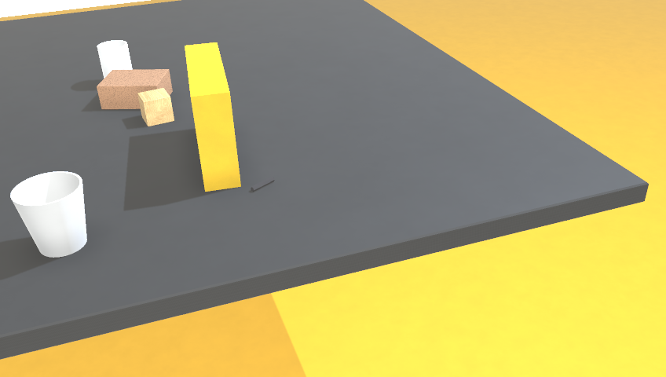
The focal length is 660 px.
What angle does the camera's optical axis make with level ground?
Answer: 31°
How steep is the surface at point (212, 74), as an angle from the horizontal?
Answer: 0°
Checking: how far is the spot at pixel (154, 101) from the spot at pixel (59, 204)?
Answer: 13.9 inches
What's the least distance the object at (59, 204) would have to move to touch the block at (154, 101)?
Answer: 11.0 inches
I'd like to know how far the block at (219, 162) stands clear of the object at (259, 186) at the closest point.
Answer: 0.7 inches
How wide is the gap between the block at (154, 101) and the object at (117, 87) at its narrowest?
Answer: 0.7 inches
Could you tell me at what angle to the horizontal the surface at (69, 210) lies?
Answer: 81°
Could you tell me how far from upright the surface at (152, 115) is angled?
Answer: 0°
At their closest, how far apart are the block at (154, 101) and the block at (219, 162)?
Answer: 2.0 inches
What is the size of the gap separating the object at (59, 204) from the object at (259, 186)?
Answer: 8.1 inches
